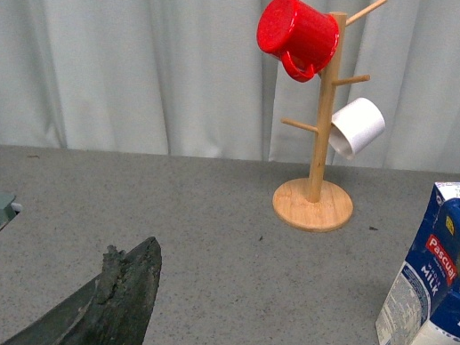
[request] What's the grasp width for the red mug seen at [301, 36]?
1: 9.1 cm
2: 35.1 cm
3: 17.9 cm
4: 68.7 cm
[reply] 1
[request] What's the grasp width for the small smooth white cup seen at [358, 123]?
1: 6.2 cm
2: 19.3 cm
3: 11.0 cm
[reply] 1
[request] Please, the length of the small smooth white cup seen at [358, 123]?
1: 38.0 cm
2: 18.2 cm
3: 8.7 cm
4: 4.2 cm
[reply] 3
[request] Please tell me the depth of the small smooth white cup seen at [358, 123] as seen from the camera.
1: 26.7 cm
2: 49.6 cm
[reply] 2
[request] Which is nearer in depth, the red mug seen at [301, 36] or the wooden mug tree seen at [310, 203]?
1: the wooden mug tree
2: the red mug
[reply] 2
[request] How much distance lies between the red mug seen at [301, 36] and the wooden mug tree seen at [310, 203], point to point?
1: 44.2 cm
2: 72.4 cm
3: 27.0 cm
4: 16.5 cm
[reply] 3
